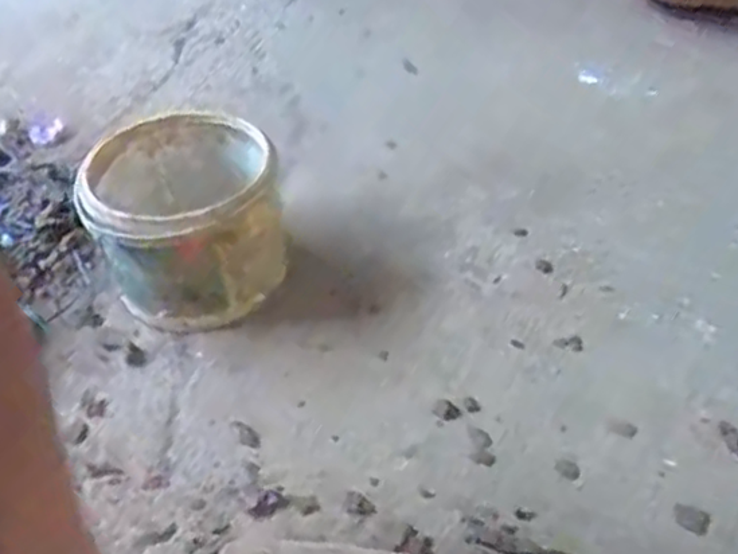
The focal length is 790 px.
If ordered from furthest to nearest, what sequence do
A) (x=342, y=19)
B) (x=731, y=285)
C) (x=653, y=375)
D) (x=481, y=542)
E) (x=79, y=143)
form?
(x=342, y=19), (x=79, y=143), (x=731, y=285), (x=653, y=375), (x=481, y=542)

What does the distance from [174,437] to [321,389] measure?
13.4 centimetres

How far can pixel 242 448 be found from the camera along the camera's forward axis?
66.2cm

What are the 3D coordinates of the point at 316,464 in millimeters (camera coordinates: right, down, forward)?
(-43, 154, 647)

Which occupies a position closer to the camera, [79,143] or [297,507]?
[297,507]

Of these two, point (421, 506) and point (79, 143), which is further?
point (79, 143)

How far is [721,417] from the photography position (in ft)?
2.183

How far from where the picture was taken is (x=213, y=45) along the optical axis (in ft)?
3.852

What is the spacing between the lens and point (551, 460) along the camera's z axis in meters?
0.650

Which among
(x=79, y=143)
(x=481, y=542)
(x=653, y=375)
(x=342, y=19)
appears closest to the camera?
(x=481, y=542)

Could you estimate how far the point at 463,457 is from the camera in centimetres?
65.6

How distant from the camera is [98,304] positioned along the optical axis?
795 millimetres

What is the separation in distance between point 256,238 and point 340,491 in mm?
249

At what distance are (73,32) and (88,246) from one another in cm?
57.2

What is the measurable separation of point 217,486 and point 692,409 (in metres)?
0.404

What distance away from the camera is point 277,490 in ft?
2.073

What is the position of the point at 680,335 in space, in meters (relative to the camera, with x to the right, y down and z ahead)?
(0.288, 0.054, 0.727)

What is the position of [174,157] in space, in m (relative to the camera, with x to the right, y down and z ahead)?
(-0.200, -0.122, 0.807)

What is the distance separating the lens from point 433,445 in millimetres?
664

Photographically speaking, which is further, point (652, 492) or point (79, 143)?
point (79, 143)

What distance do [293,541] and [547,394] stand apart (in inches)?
10.18

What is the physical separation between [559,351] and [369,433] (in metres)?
0.196

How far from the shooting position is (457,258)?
864mm
